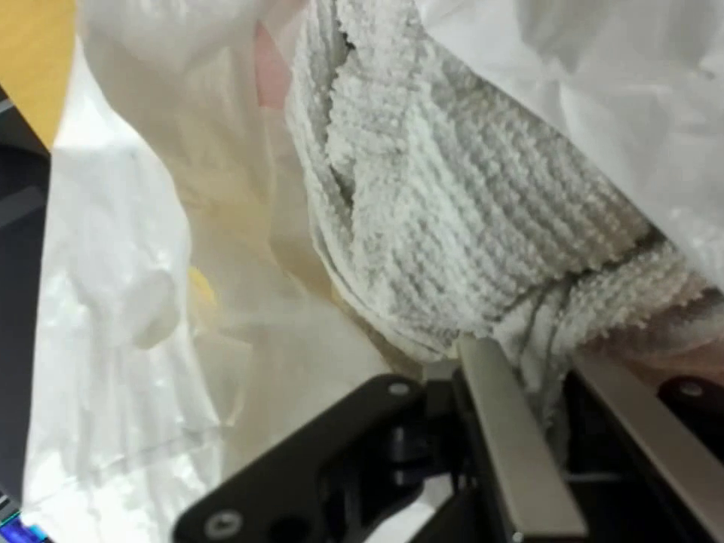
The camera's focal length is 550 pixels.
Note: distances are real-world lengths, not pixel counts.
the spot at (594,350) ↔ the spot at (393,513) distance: 5.8 centimetres.
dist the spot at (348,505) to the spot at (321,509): 1.7 centimetres.
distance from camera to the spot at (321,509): 8.5 centimetres.
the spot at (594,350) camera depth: 12.5 centimetres.
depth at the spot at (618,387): 11.1 centimetres.
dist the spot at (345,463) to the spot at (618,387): 5.9 centimetres.
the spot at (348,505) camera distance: 10.0 centimetres.
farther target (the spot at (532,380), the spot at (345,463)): The spot at (532,380).
